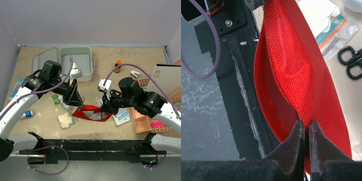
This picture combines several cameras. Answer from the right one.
Camera distance of the surface at 346,85 (inches)?
14.1 in.

Camera distance of the red pouch seen at 294,64 (inches)?
5.3 in.

Camera distance of the surface at 260,18 (inches)?
17.4 in.

